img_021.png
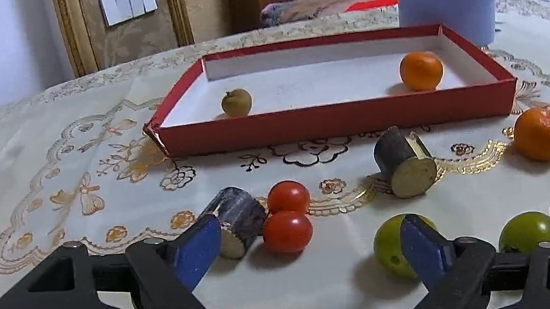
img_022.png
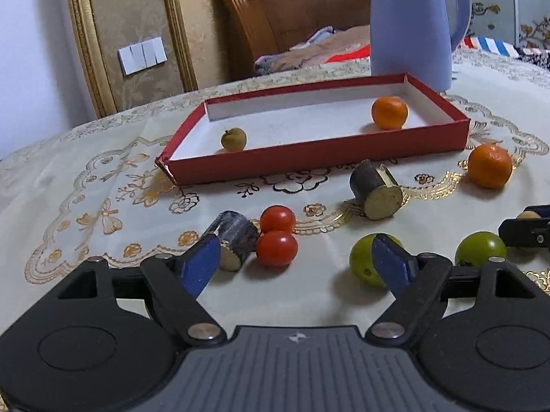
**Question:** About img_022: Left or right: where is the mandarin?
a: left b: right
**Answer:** b: right

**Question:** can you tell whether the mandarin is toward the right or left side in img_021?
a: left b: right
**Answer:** b: right

